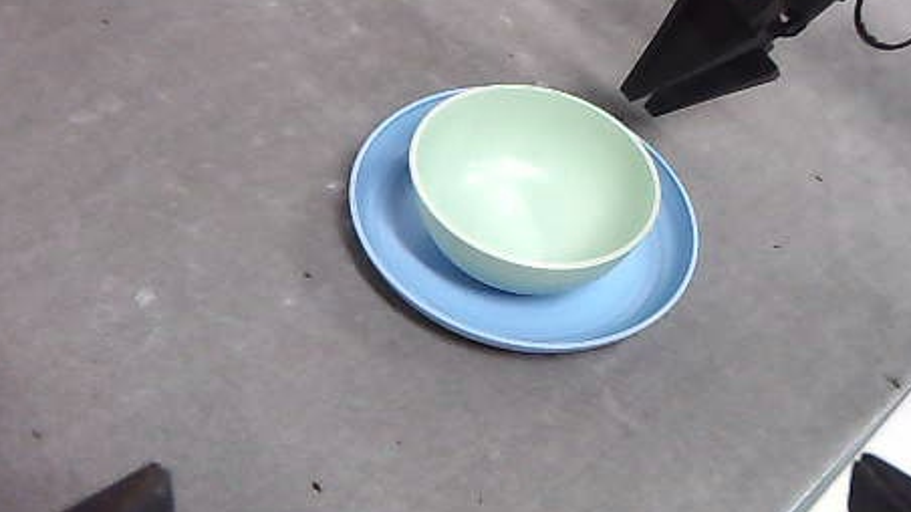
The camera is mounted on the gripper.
**How much farther forward along the gripper's axis is the blue plate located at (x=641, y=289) than the fingertips?**
14.3 inches.

**Estimate how much forward motion is left before the fingertips draw even with the green bowl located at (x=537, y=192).**
16.3 inches.

**Please report the left/right offset of the green bowl from the gripper.**
Right: 0.5 inches.

